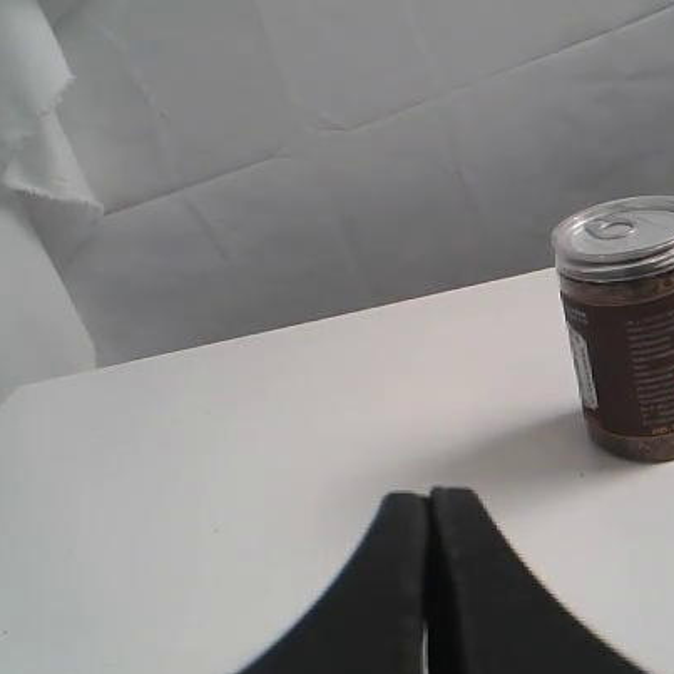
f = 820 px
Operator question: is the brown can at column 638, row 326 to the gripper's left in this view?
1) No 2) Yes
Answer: 1) No
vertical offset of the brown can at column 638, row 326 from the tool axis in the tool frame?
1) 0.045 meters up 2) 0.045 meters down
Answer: 2) 0.045 meters down
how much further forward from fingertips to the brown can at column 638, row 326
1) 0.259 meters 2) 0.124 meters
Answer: 1) 0.259 meters
